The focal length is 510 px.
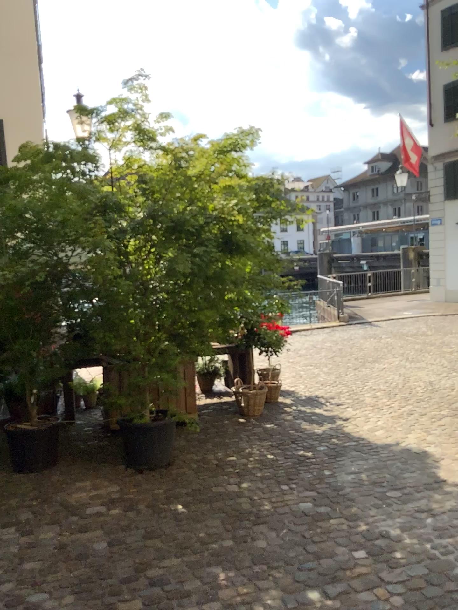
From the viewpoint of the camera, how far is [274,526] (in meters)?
3.14

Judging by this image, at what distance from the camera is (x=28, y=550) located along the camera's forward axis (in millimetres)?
2961

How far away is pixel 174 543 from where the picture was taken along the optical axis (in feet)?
9.82

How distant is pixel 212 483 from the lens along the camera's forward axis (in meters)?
3.87

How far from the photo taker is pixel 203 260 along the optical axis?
3.95 meters

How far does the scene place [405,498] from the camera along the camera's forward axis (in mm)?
3455

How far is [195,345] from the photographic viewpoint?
173 inches

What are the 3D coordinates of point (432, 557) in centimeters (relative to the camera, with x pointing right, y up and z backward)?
(108, -136, -271)

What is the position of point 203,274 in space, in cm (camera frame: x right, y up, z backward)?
(-22, 23, -403)

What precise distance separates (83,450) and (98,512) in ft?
4.87

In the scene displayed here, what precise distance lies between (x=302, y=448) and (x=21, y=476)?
95.6 inches

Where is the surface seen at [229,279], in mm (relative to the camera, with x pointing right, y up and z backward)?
(-8, 196, -4082)

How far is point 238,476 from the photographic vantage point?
3.99 meters

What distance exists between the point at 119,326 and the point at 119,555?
178 cm

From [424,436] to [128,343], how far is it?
2.86m

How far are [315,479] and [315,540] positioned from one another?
0.94 meters

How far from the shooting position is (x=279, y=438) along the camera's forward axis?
493 cm
